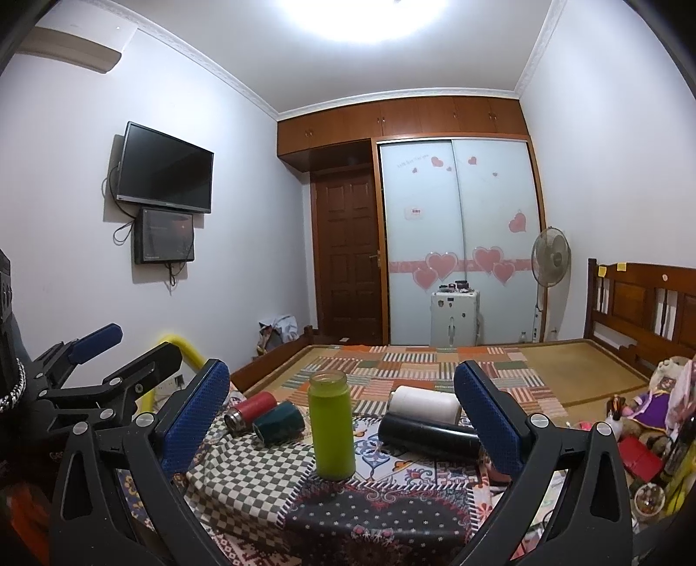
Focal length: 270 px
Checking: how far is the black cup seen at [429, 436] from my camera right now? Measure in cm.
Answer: 38.1 cm
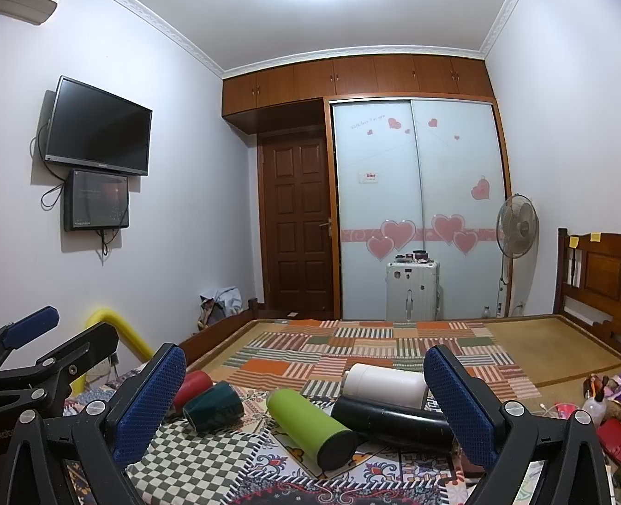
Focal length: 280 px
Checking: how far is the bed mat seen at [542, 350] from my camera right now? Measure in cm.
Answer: 86.6 cm
